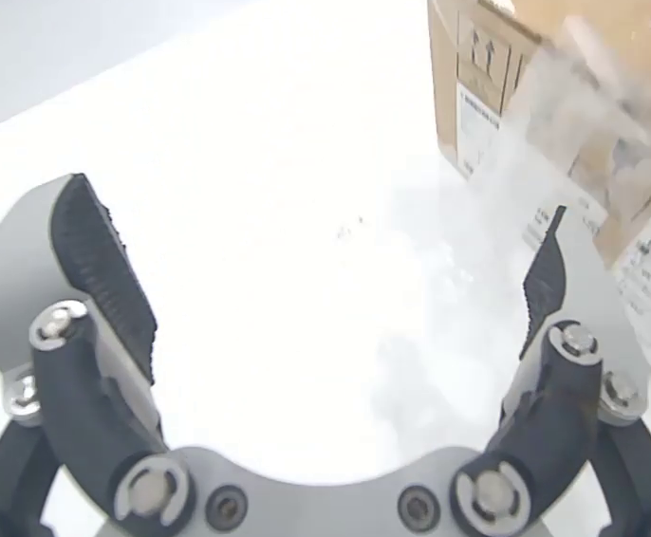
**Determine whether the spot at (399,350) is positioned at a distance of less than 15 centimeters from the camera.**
No.

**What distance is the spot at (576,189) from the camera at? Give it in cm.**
20 centimeters.

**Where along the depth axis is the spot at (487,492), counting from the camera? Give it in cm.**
6 centimeters.

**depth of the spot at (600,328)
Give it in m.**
0.09 meters.

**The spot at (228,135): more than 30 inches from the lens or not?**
No.

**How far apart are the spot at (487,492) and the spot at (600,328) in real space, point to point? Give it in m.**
0.04 meters.

